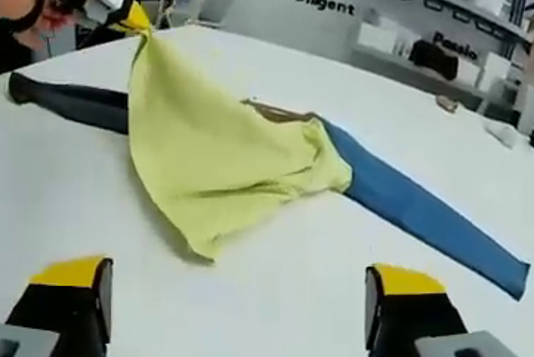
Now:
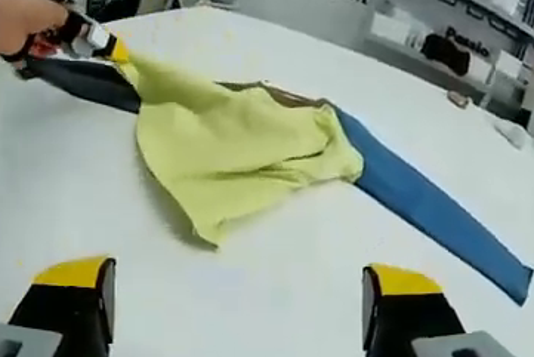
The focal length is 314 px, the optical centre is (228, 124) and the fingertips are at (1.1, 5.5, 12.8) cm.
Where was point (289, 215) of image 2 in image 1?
[281, 227]
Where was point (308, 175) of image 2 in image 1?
[298, 188]
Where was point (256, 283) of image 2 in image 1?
[250, 295]
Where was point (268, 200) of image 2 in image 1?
[260, 214]
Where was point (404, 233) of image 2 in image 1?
[395, 238]
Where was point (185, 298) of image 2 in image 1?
[182, 311]
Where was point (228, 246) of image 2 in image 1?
[223, 260]
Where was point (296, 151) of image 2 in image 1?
[286, 168]
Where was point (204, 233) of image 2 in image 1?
[199, 248]
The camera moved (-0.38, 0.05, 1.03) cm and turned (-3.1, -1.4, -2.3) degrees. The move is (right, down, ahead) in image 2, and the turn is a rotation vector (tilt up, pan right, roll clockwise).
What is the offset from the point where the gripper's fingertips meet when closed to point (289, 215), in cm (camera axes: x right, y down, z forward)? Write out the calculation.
Same point in image 1: (281, 227)
Lens distortion: small
Corrected for the turn = (281, 227) rotated by (3.1, 1.4, 2.3) degrees = (284, 211)
Disparity in x = 284 - 289 = -5 px, too small to triangulate
Estimated depth ≈ 30.1 cm
Right of the camera ≈ 6.0 cm
Down from the camera ≈ 9.1 cm
From the fingertips = (right, down, depth) - fingertips = (6.0, 9.1, 30.1) - (1.1, 5.5, 12.8) = (4.9, 3.6, 17.3) cm
Between the fingers? no
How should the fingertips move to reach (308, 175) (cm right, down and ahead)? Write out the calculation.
Same point in image 1: (298, 188)
Lens distortion: small
Corrected for the turn = (298, 188) rotated by (3.1, 1.4, 2.3) degrees = (303, 174)
Disparity in x = 303 - 308 = -5 px, too small to triangulate
Estimated depth ≈ 34.0 cm
Right of the camera ≈ 8.9 cm
Down from the camera ≈ 5.7 cm
From the fingertips = (right, down, depth) - fingertips = (8.9, 5.7, 34.0) - (1.1, 5.5, 12.8) = (7.8, 0.2, 21.2) cm
Between the fingers? no
